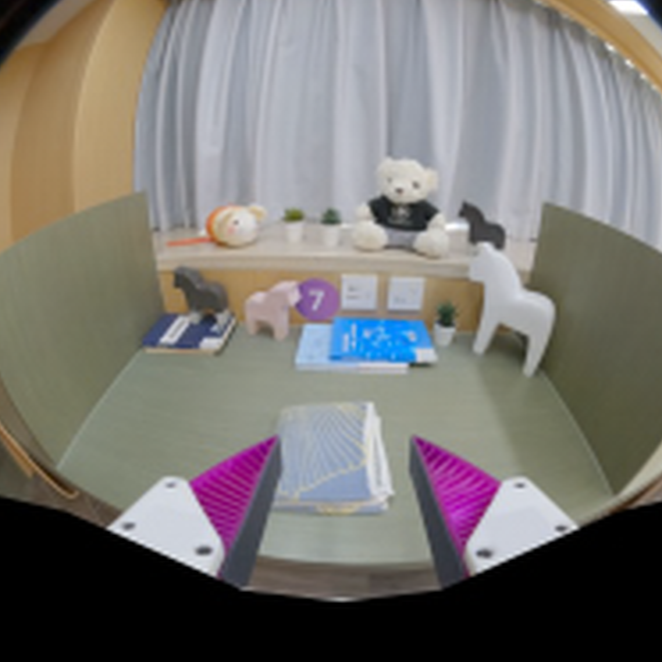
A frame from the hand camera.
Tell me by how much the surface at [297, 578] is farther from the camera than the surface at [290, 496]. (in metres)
0.451 m

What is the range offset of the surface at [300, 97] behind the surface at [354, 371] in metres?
0.259 m

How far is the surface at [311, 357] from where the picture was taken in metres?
0.690 m

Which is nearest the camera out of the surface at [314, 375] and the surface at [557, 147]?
The surface at [314, 375]

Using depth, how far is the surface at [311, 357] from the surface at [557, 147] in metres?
1.298 m

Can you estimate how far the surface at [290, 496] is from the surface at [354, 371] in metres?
0.330 m

